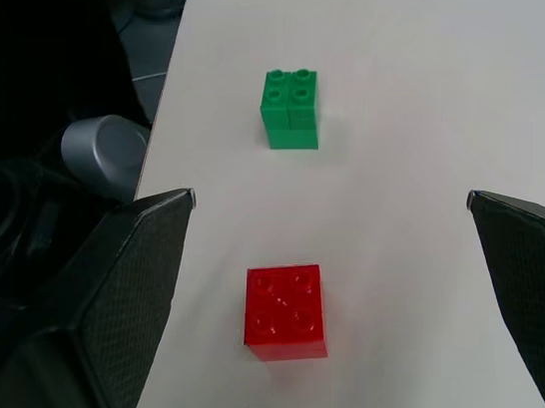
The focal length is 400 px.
<question>Measure the width of the small red studded plastic brick from the image. Give it in centimetres.</question>
<answer>Approximately 2.9cm.</answer>
<question>Hey, how wide's the studded green cube at (289, 97)? Give it in centimetres.</question>
<answer>Approximately 3.0cm.</answer>
<question>How long is the studded green cube at (289, 97) physically? Give it in centimetres.</question>
<answer>Approximately 4.4cm.</answer>
<question>What is the distance between the studded green cube at (289, 97) and the small red studded plastic brick at (283, 308), measured point to point? Give it in centimetres.</question>
<answer>Approximately 11.4cm.</answer>
